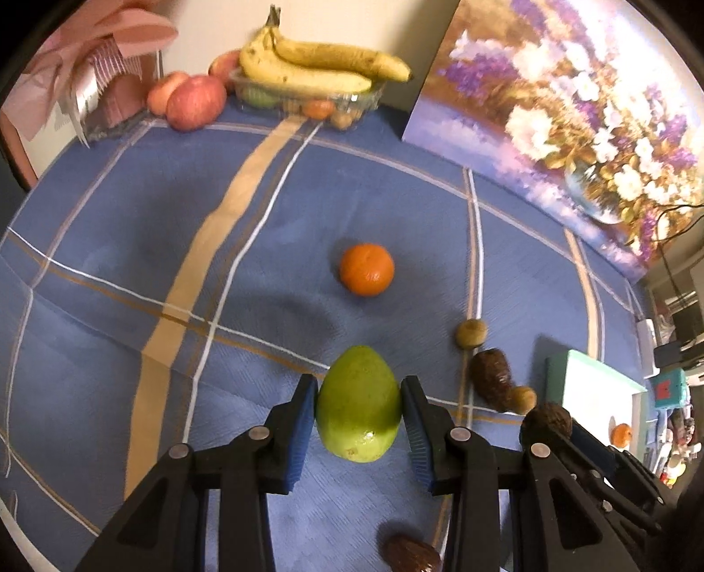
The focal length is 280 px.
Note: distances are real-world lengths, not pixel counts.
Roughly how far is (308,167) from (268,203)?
0.062m

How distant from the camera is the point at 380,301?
0.206 metres

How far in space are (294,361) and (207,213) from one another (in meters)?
0.146

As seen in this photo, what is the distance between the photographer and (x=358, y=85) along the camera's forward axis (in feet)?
0.837

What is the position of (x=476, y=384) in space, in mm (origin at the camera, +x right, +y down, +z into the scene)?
(96, 74, 184)

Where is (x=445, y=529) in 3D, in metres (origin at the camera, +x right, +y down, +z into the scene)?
(0.071, 0.182, 0.136)

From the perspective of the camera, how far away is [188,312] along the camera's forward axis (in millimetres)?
169

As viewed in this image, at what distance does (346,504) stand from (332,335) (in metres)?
0.120

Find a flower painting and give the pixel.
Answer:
(552, 107)

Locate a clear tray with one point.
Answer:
(352, 100)

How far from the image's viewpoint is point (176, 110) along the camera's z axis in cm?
21.9

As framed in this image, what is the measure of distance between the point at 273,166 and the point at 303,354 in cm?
18.2

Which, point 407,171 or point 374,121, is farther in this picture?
point 374,121

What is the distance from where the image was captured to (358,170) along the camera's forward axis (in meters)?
0.263

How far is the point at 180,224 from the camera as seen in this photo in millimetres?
197

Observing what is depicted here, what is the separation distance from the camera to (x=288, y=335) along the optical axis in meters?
0.180

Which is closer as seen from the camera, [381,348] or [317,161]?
[381,348]

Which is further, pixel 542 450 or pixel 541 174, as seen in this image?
pixel 541 174

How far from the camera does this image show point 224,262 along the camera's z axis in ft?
0.627

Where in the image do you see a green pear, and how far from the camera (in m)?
[358, 404], 0.101 m

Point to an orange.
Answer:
(367, 269)
